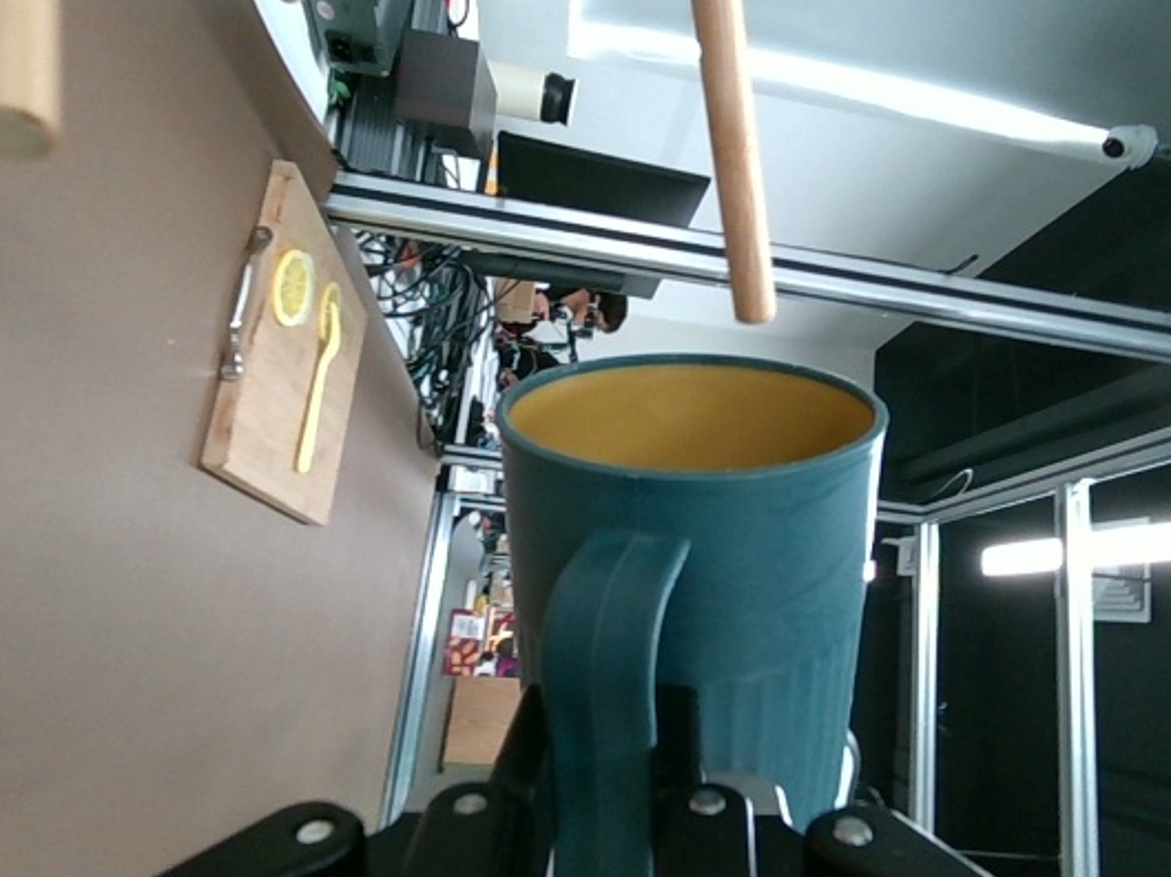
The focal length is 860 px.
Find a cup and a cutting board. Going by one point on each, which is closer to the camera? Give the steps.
Cup: pixel (691, 494), depth ≈ 13.7 cm
Cutting board: pixel (260, 410), depth ≈ 64.4 cm
Depths: 13.7 < 64.4
Closer: cup
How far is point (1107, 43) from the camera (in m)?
2.97
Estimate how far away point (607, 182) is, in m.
1.31
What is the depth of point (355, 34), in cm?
70.1
